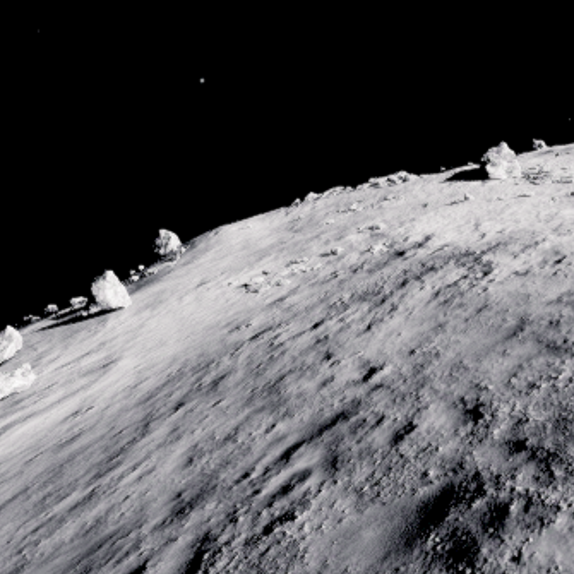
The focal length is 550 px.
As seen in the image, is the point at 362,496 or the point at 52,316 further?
the point at 52,316

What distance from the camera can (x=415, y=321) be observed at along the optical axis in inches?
546

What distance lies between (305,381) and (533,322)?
5129 mm

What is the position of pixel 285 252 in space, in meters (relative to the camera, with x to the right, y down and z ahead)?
(-0.01, -2.45, 38.91)

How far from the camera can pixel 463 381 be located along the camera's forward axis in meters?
8.96

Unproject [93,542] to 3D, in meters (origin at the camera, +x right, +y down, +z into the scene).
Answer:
(-3.09, 4.12, 9.21)

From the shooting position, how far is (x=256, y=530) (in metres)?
7.03

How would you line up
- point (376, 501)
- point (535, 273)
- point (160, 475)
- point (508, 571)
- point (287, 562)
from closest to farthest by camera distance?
point (508, 571), point (287, 562), point (376, 501), point (160, 475), point (535, 273)

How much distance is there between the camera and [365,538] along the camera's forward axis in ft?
18.7

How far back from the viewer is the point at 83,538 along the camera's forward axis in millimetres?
9600

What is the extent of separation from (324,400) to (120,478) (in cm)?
452

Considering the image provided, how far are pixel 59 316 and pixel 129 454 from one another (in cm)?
4730

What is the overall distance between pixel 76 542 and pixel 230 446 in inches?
117

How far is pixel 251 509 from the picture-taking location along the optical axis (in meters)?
7.67

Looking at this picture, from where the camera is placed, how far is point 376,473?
7114mm

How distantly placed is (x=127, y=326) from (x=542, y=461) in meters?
27.1

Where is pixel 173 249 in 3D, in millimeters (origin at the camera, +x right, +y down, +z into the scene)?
(-11739, -4012, 58705)

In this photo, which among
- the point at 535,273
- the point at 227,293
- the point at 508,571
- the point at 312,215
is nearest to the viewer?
the point at 508,571

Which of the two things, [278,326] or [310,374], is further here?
[278,326]

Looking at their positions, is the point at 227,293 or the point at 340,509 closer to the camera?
the point at 340,509

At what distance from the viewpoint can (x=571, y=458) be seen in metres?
5.45

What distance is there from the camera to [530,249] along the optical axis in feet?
57.8

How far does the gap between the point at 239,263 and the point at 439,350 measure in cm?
2975
